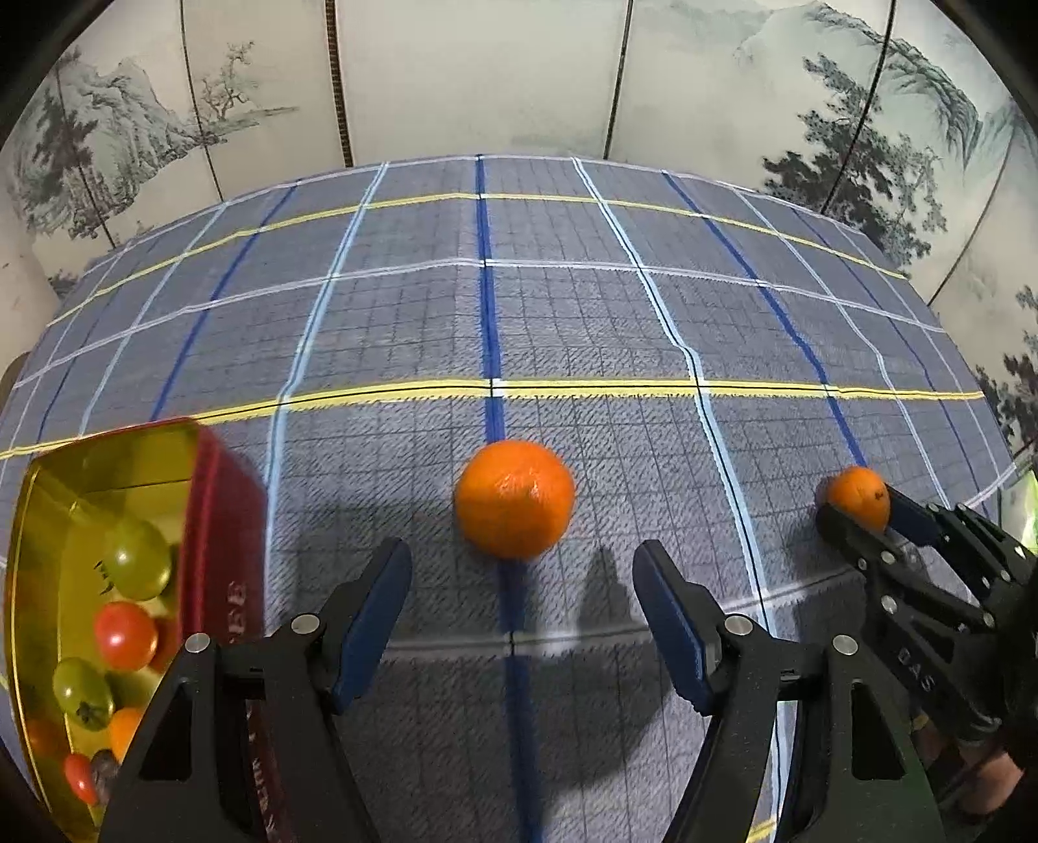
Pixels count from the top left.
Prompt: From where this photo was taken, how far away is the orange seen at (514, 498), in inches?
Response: Estimated at 4.8 in.

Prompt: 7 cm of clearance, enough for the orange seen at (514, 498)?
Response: Yes

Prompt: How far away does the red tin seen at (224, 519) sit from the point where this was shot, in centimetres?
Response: About 11.0 cm.

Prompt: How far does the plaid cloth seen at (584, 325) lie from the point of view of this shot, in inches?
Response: That's 8.3 in.

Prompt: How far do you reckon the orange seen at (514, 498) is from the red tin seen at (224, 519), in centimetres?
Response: Just about 10.3 cm.

